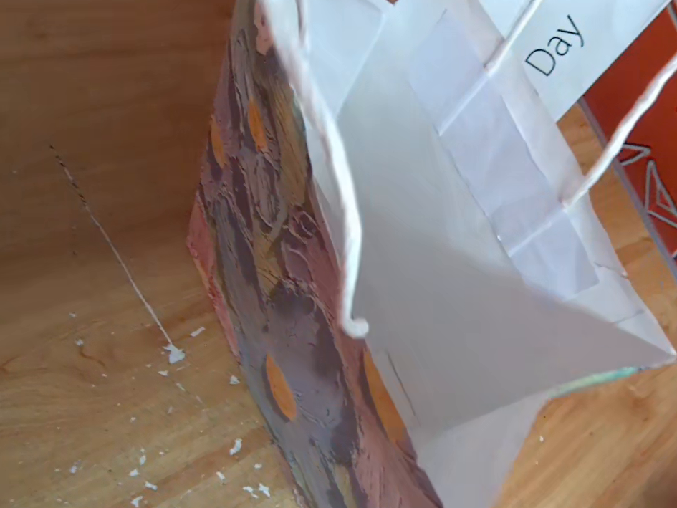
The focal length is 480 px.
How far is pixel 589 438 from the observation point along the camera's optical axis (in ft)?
1.416

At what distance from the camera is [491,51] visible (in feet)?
0.615

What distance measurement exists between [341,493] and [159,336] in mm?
206

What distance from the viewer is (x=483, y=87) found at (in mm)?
183

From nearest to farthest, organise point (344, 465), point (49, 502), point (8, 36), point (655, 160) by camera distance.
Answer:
point (344, 465), point (49, 502), point (8, 36), point (655, 160)

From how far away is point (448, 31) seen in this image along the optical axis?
190mm

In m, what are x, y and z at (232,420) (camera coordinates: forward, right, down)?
(0.369, -0.072, 0.114)

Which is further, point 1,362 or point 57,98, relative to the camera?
point 57,98

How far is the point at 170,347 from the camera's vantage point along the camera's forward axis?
0.379 metres

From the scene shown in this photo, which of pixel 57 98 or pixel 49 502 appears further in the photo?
pixel 57 98

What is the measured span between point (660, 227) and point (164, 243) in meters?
0.641

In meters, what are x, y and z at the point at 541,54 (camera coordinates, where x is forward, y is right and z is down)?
(0.307, 0.137, -0.125)

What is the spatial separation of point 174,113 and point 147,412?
9.11 inches

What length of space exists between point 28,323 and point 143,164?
0.444ft

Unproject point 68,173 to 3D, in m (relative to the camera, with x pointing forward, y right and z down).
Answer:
(0.412, -0.192, -0.054)

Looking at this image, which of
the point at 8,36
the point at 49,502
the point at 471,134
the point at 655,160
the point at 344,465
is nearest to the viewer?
the point at 471,134

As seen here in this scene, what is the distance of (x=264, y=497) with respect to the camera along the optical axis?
354 mm

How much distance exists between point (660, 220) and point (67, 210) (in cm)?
69.7

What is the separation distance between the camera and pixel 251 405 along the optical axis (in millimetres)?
376

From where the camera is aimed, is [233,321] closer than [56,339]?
Yes

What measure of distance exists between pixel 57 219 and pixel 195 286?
100 millimetres

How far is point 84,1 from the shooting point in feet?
1.551

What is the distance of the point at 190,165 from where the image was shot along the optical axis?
1.438 feet
